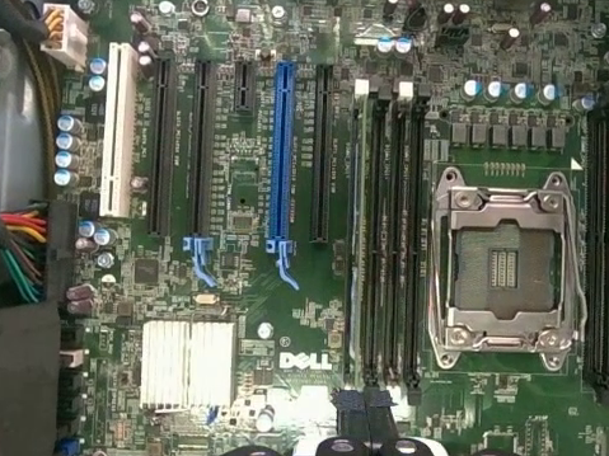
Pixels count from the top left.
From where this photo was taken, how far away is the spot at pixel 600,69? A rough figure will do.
approximately 26 cm
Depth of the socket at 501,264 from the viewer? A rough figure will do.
approximately 25 cm
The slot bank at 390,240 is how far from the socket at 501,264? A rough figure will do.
approximately 6 cm
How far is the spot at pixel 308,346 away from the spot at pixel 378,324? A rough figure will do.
approximately 4 cm
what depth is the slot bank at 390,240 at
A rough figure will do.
approximately 26 cm
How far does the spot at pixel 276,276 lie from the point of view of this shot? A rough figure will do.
approximately 26 cm
